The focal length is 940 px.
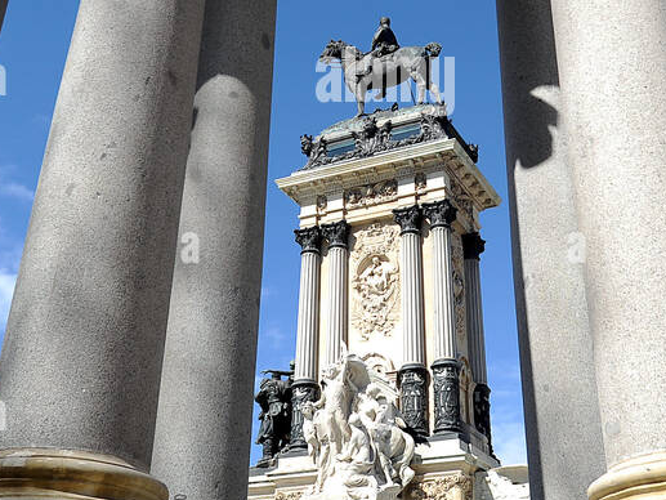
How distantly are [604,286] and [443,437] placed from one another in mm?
38935

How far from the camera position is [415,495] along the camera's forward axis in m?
45.5

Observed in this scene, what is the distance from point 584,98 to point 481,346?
47.1m

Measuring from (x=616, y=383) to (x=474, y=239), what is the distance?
5057 cm

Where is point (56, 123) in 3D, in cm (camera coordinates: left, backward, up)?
(336, -1161, 157)

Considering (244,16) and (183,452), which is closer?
(183,452)

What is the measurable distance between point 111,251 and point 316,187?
1978 inches

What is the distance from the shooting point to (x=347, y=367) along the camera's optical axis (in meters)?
45.2

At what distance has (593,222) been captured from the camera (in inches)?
421

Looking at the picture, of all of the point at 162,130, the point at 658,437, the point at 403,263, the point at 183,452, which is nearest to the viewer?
the point at 658,437

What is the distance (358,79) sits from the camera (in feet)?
236

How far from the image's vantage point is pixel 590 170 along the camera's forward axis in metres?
10.9

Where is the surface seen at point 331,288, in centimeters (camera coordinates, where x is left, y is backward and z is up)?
(-1, -5706, -215)

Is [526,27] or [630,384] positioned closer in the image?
[630,384]

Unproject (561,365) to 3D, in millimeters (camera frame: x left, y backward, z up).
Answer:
(-4070, -16893, -2016)

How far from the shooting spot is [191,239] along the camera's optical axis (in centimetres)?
1691

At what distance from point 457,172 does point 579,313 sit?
137ft

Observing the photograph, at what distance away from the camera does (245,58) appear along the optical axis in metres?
18.2

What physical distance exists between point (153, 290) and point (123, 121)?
2.09 metres

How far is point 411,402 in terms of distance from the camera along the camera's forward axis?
167 feet

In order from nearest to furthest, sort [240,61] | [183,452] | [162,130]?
1. [162,130]
2. [183,452]
3. [240,61]

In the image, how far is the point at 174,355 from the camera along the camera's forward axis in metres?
16.0

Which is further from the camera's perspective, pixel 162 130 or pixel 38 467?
pixel 162 130
